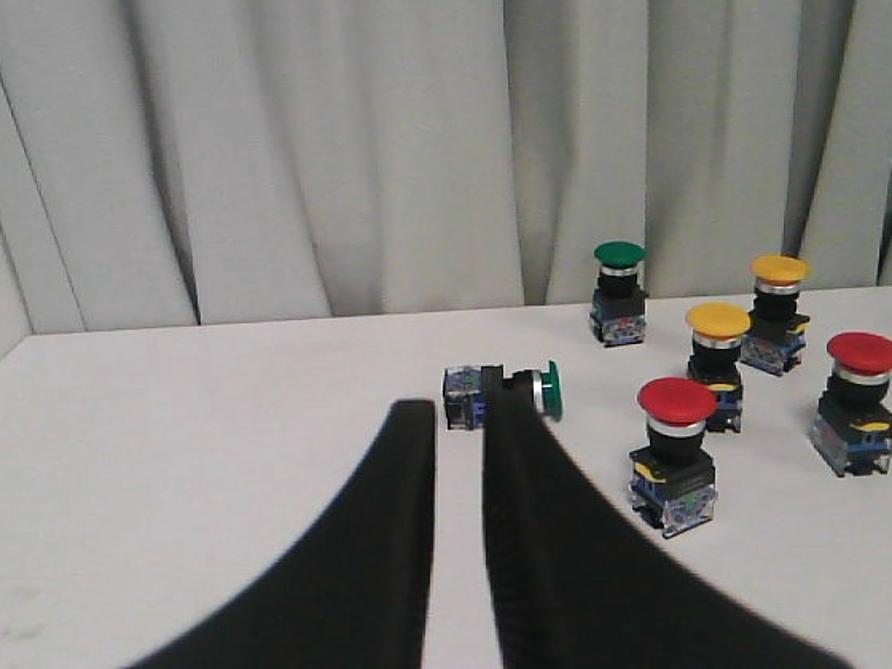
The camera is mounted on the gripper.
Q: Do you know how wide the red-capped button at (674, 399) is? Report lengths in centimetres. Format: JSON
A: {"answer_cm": 3.8}
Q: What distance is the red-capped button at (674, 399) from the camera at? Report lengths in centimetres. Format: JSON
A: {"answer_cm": 40.1}
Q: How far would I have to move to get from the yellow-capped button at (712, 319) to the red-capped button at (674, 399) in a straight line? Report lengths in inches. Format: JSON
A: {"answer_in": 3.8}
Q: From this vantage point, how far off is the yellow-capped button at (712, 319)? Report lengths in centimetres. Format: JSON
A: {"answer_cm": 48.1}
